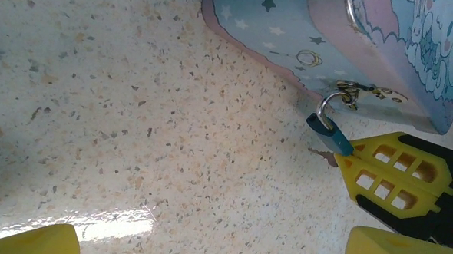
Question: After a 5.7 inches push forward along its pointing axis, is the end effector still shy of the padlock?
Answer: No

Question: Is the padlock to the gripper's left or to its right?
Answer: Right

